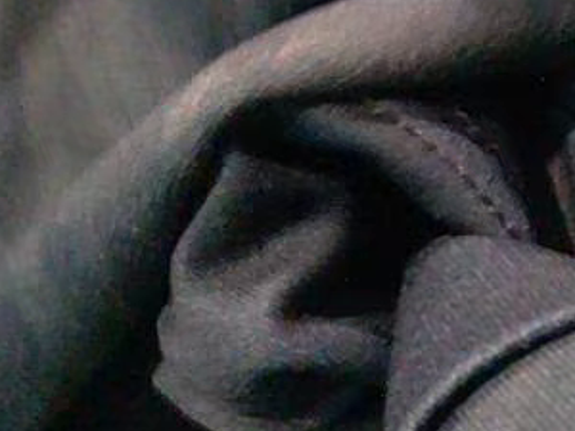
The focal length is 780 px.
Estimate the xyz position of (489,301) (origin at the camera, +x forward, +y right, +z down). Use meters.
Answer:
(0.058, 0.015, 0.007)

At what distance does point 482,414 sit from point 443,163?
0.076 feet

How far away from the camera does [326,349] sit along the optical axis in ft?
0.22

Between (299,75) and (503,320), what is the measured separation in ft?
0.08

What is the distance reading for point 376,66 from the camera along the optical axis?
2.45 inches

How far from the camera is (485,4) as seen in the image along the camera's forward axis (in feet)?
0.20

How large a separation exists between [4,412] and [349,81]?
5.7 cm

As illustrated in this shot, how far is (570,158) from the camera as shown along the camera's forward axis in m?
0.07

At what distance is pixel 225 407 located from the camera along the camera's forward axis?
7.0 cm

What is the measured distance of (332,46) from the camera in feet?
0.21

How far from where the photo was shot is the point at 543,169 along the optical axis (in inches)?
2.86

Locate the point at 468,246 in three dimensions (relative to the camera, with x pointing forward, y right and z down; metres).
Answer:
(0.065, 0.016, 0.003)

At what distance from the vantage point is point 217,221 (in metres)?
0.07

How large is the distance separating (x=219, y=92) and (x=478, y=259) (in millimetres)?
25

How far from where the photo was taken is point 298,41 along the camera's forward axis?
0.06 m

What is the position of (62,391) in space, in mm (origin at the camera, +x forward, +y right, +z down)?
(88, -24, 19)
